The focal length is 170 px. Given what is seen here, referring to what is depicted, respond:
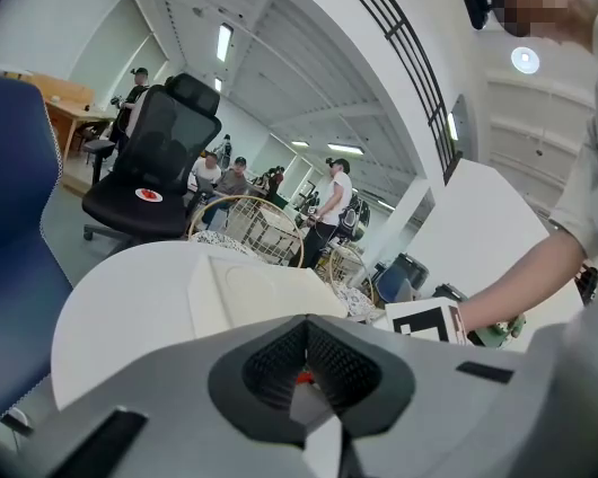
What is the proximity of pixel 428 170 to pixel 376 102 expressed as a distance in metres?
1.402

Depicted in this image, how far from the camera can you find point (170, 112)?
0.705 meters

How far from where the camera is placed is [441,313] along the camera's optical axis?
125 millimetres

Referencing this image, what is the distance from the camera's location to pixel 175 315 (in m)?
0.211

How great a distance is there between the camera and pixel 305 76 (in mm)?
2123

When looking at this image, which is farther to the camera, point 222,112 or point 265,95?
point 222,112

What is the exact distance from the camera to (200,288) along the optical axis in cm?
21.4

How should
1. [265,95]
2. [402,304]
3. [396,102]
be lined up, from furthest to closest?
[265,95]
[396,102]
[402,304]

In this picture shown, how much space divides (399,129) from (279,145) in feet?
14.697

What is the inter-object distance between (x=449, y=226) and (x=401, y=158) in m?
1.686

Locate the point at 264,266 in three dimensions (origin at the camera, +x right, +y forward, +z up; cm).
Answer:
(-6.4, 31.1, -5.1)

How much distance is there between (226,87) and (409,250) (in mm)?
6500

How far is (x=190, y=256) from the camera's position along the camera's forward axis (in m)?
0.331

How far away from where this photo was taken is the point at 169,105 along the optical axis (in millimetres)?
682

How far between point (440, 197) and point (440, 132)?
1.341 metres

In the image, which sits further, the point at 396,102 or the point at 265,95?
the point at 265,95

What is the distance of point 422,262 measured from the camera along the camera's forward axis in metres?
2.917

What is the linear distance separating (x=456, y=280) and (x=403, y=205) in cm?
176.0

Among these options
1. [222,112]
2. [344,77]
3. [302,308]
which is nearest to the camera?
[302,308]

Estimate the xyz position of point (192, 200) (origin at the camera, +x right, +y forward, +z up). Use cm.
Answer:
(-61.9, 88.6, 22.1)

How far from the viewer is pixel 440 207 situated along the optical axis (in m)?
2.858

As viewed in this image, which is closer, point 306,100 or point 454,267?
point 454,267

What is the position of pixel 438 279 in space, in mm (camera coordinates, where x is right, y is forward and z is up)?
(2639, 2644, -790)
